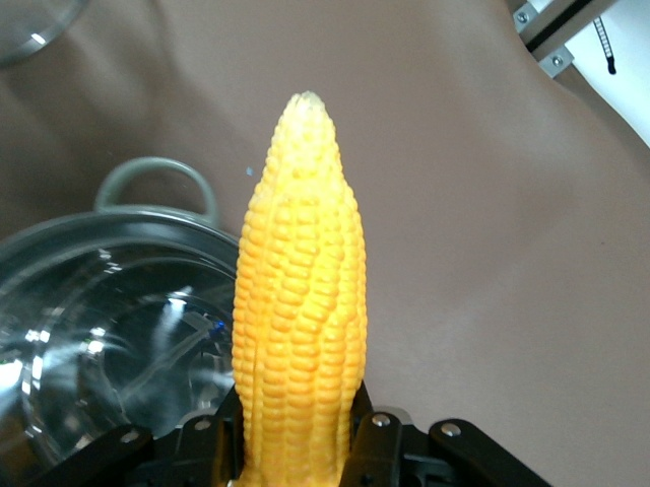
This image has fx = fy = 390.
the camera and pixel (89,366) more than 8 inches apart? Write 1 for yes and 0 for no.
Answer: 1
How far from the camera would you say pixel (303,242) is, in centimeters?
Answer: 11.6 centimeters
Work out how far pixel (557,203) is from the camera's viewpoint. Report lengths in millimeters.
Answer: 408 millimeters
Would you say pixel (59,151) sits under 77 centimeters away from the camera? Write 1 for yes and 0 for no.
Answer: 1
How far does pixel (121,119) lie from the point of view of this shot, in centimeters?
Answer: 36.1 centimeters
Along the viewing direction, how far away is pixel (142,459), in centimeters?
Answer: 10.4 centimeters
